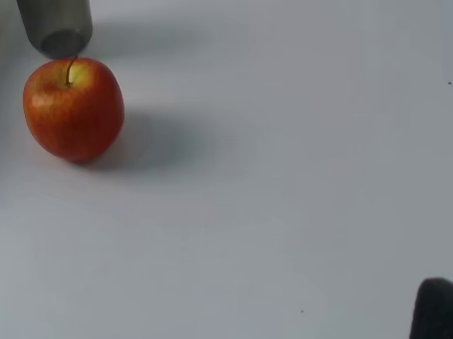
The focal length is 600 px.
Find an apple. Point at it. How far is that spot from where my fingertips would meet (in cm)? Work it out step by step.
Where the fingertips would meet: pixel (176, 300), depth ≈ 12.0 cm
Apple: pixel (72, 96), depth ≈ 44.1 cm
Ahead = object depth - fingertip depth = 44.1 - 12.0 = 32.1 cm
Right of the fingertips ≈ -6.4 cm
Down from the fingertips ≈ -6.7 cm
Total distance = sqrt(ahead^2 + right^2 + down^2) = sqrt(32.1^2 + (-6.4)^2 + (-6.7)^2) = 33.4 cm
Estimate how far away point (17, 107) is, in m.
0.536
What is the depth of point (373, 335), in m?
0.376
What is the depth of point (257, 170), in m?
0.471
